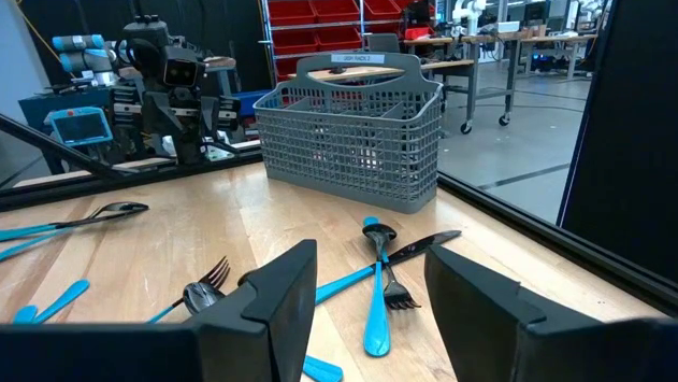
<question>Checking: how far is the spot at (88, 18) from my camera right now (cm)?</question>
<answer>325.5</answer>
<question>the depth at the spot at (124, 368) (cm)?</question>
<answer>3.6</answer>
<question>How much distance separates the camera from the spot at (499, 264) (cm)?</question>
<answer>36.6</answer>
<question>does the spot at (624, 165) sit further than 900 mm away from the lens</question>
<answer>yes</answer>
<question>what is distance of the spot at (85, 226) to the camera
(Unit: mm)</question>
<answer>524</answer>
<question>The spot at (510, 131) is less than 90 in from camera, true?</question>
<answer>no</answer>
